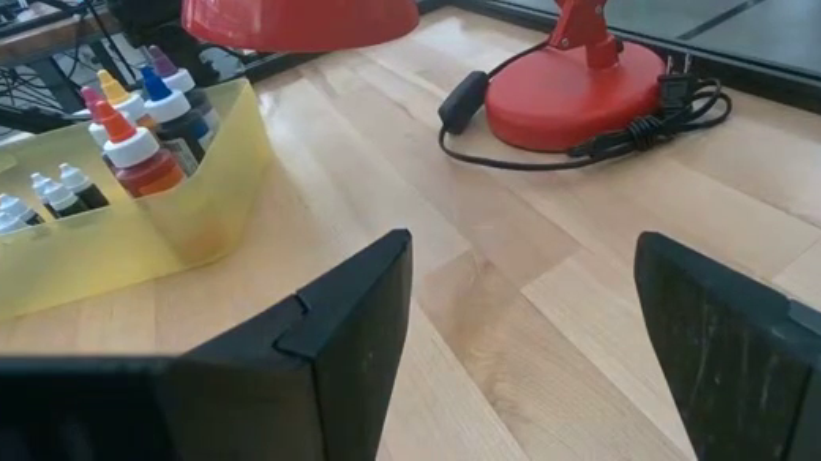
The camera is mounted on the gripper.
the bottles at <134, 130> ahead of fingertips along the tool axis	21.2 cm
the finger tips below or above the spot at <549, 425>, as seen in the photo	Above
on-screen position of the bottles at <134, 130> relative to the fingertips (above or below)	Above
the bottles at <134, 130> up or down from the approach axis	Down
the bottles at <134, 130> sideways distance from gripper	Left 22.8 cm
